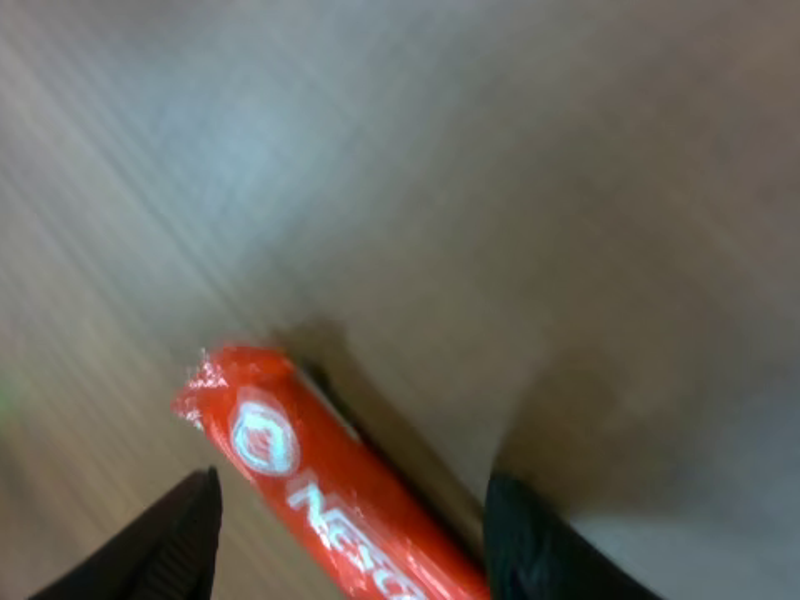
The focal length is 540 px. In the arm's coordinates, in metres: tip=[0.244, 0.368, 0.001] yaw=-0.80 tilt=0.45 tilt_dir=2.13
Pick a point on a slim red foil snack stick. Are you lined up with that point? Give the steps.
Slim red foil snack stick: at (340, 499)
Where the gripper would land: (354, 490)
Offset right in the image: about -0.002 m
Offset up in the image: about -0.002 m
Image right, in the arm's axes = (cos(yaw), sin(yaw)) = (cos(-0.80), sin(-0.80)) = (0.697, -0.717)
Image up, in the arm's axes = (-sin(yaw), cos(yaw)) = (0.717, 0.697)
Move = offset right * image right + offset up * image up = -0.002 * (0.697, -0.717) + (-0.002) * (0.717, 0.697) = (-0.003, 0.000) m
New position = tip + move = (0.244, 0.368) + (-0.003, 0.000) = (0.241, 0.368) m
Length of the move = sqrt((-0.003)^2 + 0.000^2) = 0.003 m
Lined up (within 0.02 m)? 0.003 < 0.02, so yes
